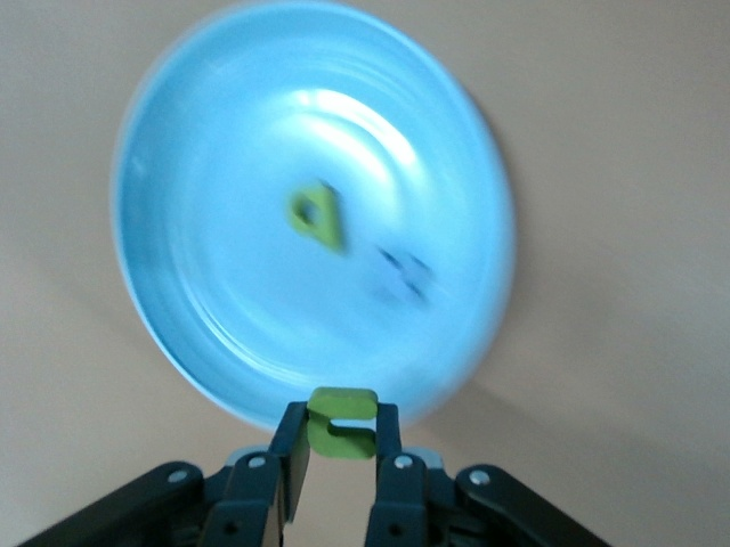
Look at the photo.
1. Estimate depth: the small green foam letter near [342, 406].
Around 0.153 m
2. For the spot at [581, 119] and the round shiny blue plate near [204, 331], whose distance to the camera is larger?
The round shiny blue plate near [204, 331]
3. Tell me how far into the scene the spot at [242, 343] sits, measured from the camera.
Around 0.240 m
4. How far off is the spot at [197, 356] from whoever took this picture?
Around 0.242 m
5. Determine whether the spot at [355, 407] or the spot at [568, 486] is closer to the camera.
The spot at [355, 407]
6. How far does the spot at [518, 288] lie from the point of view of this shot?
Around 0.200 m
